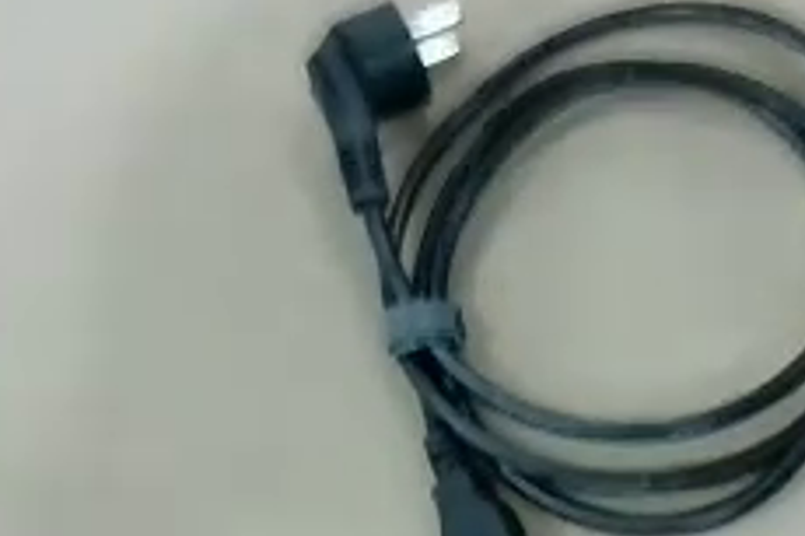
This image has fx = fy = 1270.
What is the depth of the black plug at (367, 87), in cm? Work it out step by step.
Actual size: about 3.7 cm
Edge pixels: (310, 60), (414, 110)
Apparent size = sqrt((414 - 310)^2 + (110 - 60)^2) = 115 px
Depth = focal length * actual size / apparent size = 1270 * 3.7 / 115 = 40.9 cm
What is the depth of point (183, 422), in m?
0.414
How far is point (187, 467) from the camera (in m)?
0.410
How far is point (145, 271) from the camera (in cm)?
43.2
